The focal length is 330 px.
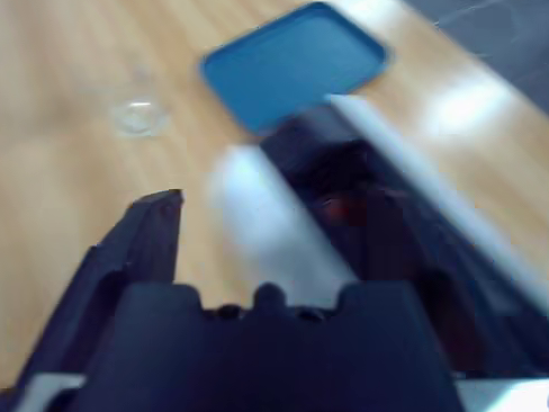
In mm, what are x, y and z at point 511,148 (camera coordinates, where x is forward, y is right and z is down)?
(393, 276, -68)

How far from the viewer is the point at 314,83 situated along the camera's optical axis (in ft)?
1.456

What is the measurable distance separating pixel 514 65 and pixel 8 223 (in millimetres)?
1843

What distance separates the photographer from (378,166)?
143 millimetres

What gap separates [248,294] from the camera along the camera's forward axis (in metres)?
0.331

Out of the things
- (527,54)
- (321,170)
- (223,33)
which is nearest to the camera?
(321,170)

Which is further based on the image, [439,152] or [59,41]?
[59,41]

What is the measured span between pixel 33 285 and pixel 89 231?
0.076m

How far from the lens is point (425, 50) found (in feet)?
1.530

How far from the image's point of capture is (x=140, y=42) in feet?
1.616

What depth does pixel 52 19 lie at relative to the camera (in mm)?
523

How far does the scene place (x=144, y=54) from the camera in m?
0.481

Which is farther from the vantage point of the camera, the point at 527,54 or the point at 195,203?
the point at 527,54

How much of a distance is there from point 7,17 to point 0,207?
1.208 ft

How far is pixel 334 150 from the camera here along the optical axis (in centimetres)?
14.2

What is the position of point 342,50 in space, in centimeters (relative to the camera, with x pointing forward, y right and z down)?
(47.0, 9.5, -21.8)

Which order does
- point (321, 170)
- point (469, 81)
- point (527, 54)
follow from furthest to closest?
1. point (527, 54)
2. point (469, 81)
3. point (321, 170)

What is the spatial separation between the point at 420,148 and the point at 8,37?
633 mm

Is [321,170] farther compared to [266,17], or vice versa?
[266,17]

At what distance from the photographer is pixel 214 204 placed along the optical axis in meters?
0.375

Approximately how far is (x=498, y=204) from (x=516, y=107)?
146 mm

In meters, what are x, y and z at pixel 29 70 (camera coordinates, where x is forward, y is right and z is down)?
(0.476, -0.356, -0.198)

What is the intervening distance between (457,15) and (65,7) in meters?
1.735
